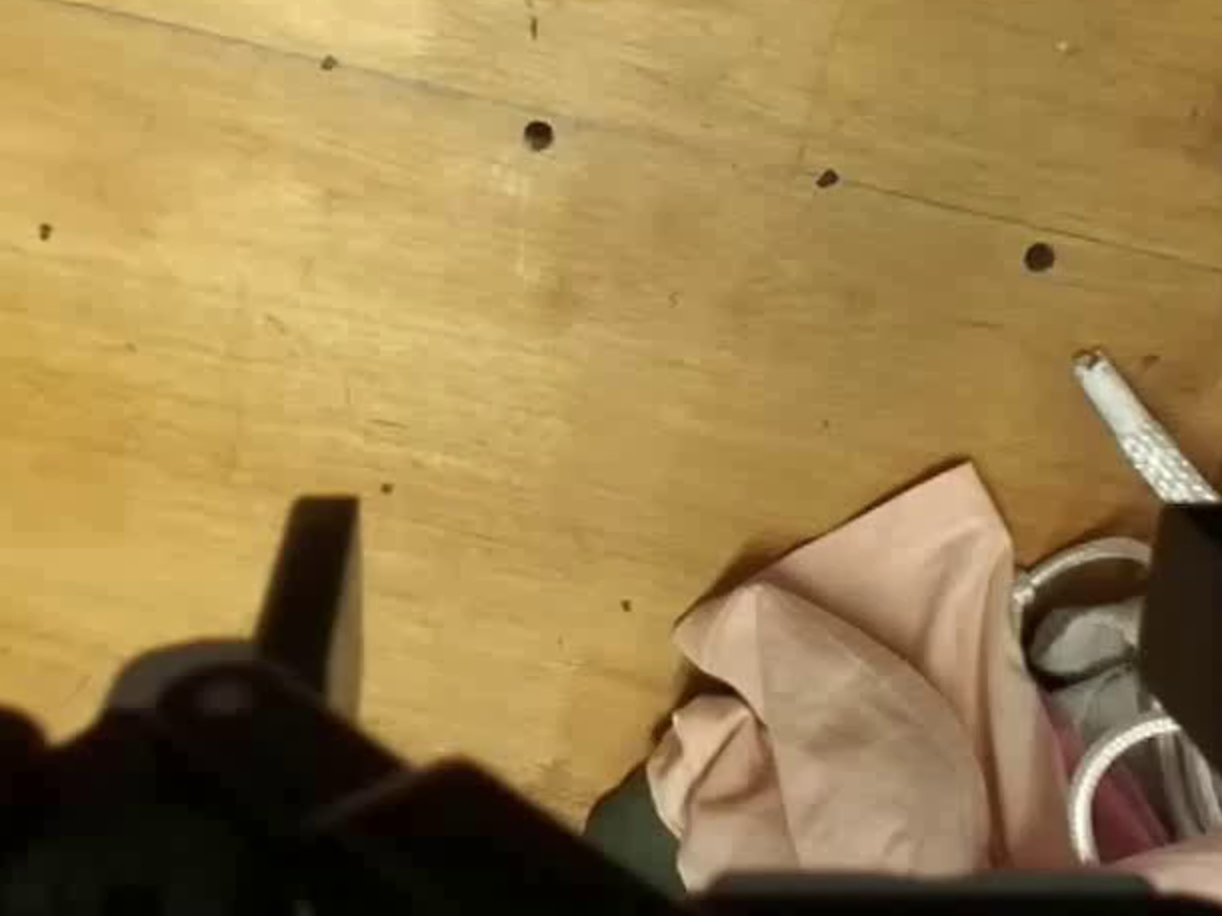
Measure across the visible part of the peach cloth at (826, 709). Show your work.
Physical span ≈ 12.6 cm
Endpoints: (656, 749), (1022, 664)
Span in the image = sqrt((1022 - 656)^2 + (749 - 664)^2) = 376 px
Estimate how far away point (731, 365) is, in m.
0.481
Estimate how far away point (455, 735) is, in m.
0.542
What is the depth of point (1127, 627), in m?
0.472
